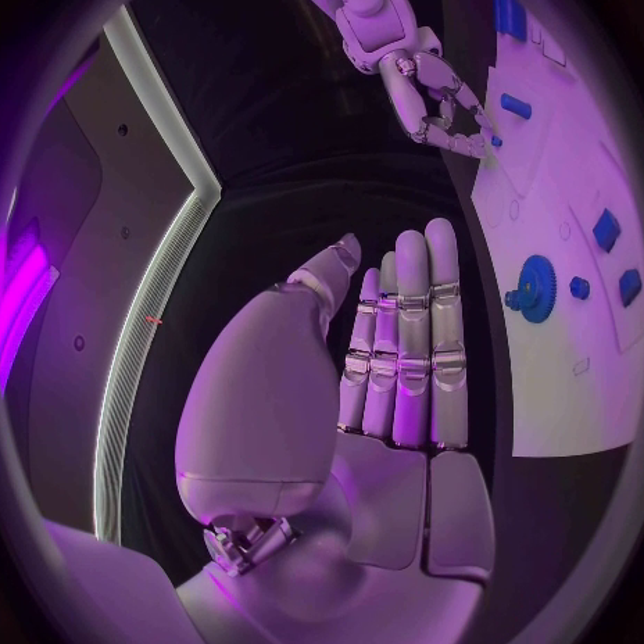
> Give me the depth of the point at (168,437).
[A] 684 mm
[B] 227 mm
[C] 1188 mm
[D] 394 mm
A
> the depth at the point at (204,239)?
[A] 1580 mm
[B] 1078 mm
B
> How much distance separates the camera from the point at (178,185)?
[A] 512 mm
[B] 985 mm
B
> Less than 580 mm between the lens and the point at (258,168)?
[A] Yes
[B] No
B
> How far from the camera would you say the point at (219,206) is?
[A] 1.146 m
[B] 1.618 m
A
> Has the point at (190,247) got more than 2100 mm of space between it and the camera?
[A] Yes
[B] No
B
